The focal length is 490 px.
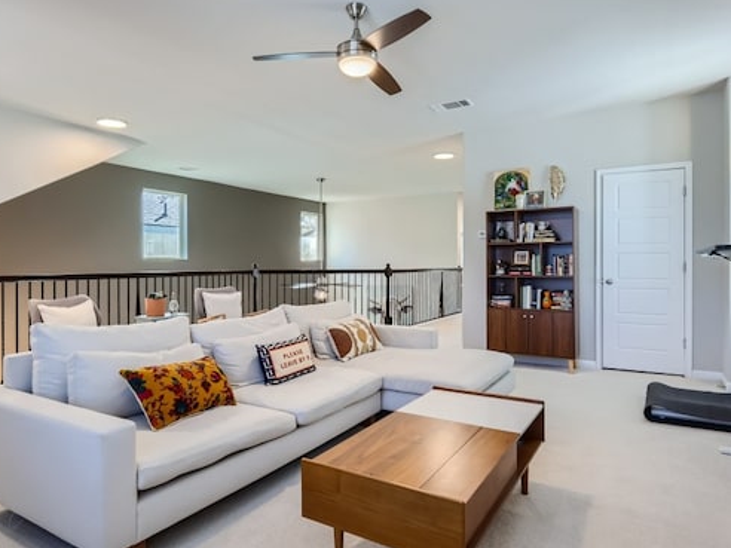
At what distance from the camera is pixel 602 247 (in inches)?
199

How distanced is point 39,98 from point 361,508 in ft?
14.1

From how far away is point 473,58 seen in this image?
11.6 ft

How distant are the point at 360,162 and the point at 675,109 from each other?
384 cm

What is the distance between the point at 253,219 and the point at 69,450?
7809 mm

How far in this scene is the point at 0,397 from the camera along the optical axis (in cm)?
213

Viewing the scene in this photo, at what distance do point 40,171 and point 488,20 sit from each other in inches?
169

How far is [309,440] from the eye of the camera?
269cm

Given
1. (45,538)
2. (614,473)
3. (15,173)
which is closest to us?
(45,538)

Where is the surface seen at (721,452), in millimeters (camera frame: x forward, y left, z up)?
(2968, -2114, -1059)

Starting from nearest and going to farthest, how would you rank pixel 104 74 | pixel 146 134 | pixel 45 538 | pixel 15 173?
pixel 45 538, pixel 104 74, pixel 15 173, pixel 146 134

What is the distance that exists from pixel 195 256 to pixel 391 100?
4.98 metres

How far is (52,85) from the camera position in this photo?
3804 mm

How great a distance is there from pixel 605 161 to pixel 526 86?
1451mm

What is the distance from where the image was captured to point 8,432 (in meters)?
2.04

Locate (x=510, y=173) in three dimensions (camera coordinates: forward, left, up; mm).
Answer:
(5422, -1596, 1117)

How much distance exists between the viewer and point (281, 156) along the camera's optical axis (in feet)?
21.6

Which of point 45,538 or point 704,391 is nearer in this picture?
point 45,538

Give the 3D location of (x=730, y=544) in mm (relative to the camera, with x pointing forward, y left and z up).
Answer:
(2023, -1472, -1091)

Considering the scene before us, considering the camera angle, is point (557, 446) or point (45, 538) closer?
point (45, 538)

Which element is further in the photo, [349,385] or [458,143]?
[458,143]

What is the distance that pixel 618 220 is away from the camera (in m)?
4.99

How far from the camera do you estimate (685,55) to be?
11.9 ft
